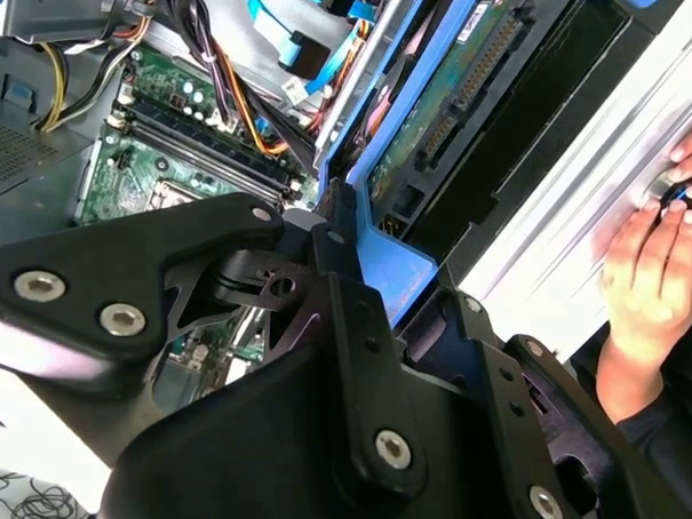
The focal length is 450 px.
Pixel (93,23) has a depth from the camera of 26.0 centimetres.
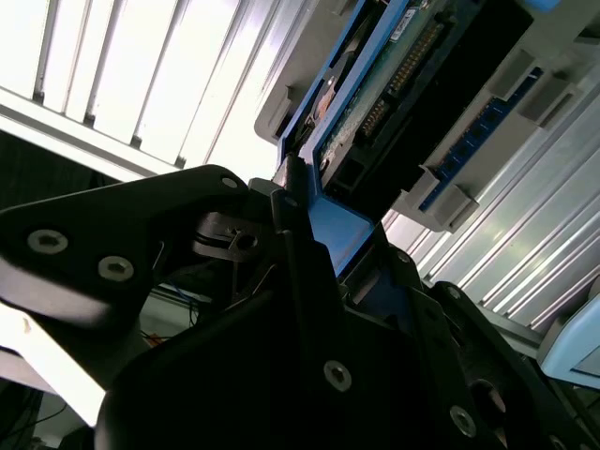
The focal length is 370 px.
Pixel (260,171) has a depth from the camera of 33.1 centimetres.
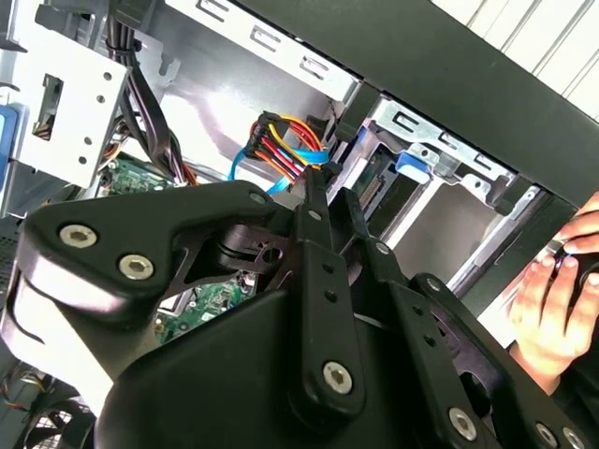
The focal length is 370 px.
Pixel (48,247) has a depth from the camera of 6.3 centimetres.
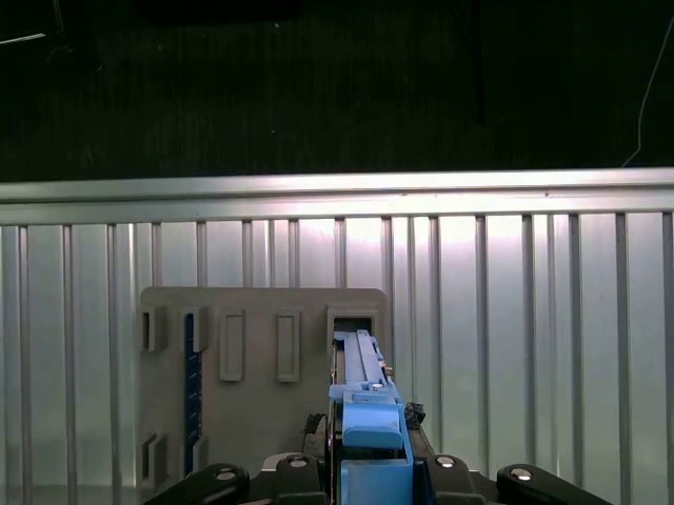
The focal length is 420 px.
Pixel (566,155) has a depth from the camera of 114.8 centimetres.
